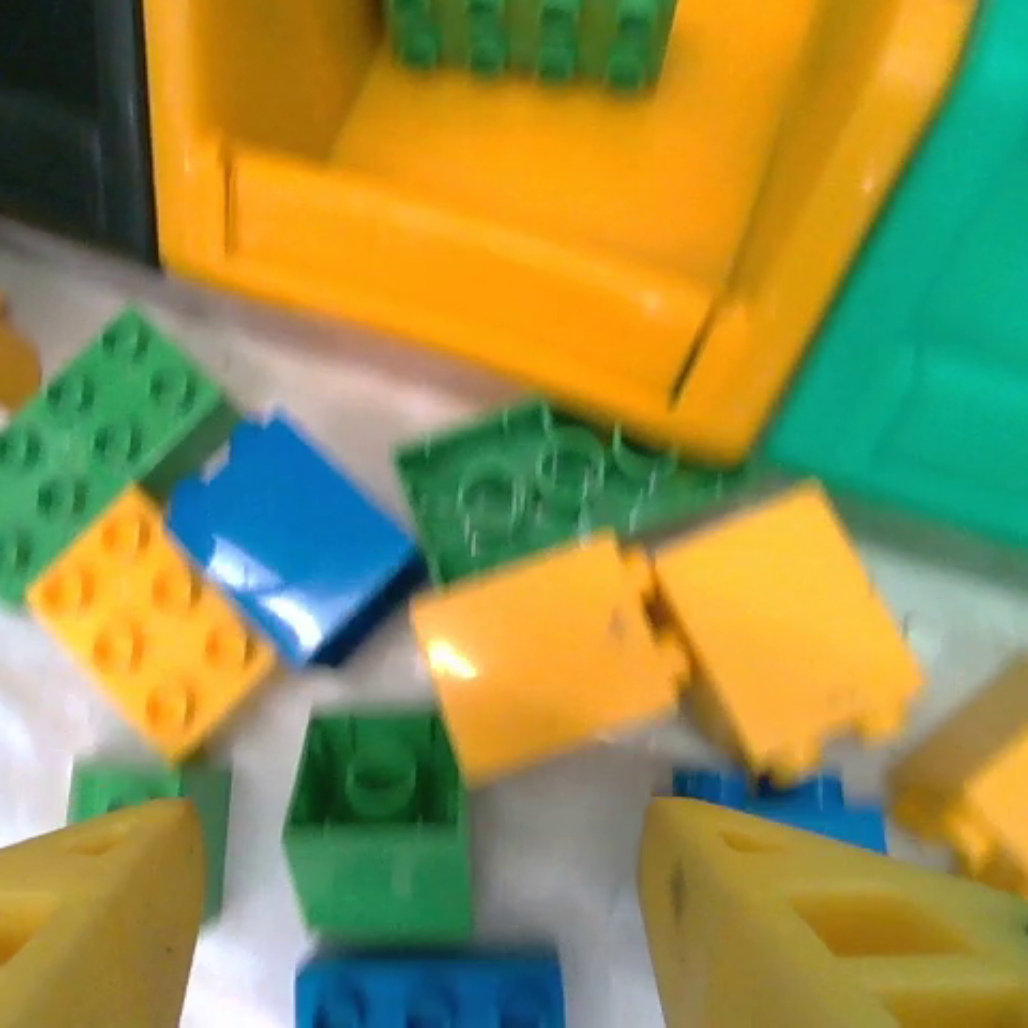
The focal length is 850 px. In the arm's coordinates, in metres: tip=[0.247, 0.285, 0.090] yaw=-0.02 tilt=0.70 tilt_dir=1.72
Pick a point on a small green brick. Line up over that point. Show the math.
Small green brick: at (373, 825)
Where the gripper would land: (463, 800)
Offset right in the picture ~ -0.017 m
Offset up in the picture ~ -0.005 m
Picture right, in the arm's axes = (cos(yaw), sin(yaw)) = (cos(-0.02), sin(-0.02)) = (1.000, -0.020)
Picture up, in the arm's axes = (-sin(yaw), cos(yaw)) = (0.020, 1.000)
Move = offset right * picture right + offset up * picture up = -0.017 * (1.000, -0.020) + (-0.005) * (0.020, 1.000) = (-0.017, -0.005) m
Target = tip + move = (0.247, 0.285) + (-0.017, -0.005) = (0.230, 0.280) m
Length of the move = sqrt((-0.017)**2 + (-0.005)**2) = 0.018 m
Lined up to begin with (within 0.02 m)? 0.018 < 0.02, so yes
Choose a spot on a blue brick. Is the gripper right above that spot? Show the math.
Blue brick: at (427, 990)
Where the gripper would land: (463, 800)
Offset right in the picture ~ -0.007 m
Offset up in the picture ~ -0.033 m
Picture right, in the arm's axes = (cos(yaw), sin(yaw)) = (cos(-0.02), sin(-0.02)) = (1.000, -0.020)
Picture up, in the arm's axes = (-sin(yaw), cos(yaw)) = (0.020, 1.000)
Move = offset right * picture right + offset up * picture up = -0.007 * (1.000, -0.020) + (-0.033) * (0.020, 1.000) = (-0.008, -0.033) m
Target = tip + move = (0.247, 0.285) + (-0.008, -0.033) = (0.239, 0.252) m
Length of the move = sqrt((-0.008)**2 + (-0.033)**2) = 0.034 m
Lined up (within 0.02 m)? 0.034 >= 0.02, so no
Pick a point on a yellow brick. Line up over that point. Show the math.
Yellow brick: at (545, 654)
Where the gripper would land: (463, 800)
Offset right in the picture ~ 0.016 m
Offset up in the picture ~ 0.024 m
Picture right, in the arm's axes = (cos(yaw), sin(yaw)) = (cos(-0.02), sin(-0.02)) = (1.000, -0.020)
Picture up, in the arm's axes = (-sin(yaw), cos(yaw)) = (0.020, 1.000)
Move = offset right * picture right + offset up * picture up = 0.016 * (1.000, -0.020) + 0.024 * (0.020, 1.000) = (0.016, 0.024) m
Target = tip + move = (0.247, 0.285) + (0.016, 0.024) = (0.263, 0.309) m
Length of the move = sqrt(0.016**2 + 0.024**2) = 0.029 m
Lined up to begin with (within 0.02 m)? 0.029 >= 0.02, so no
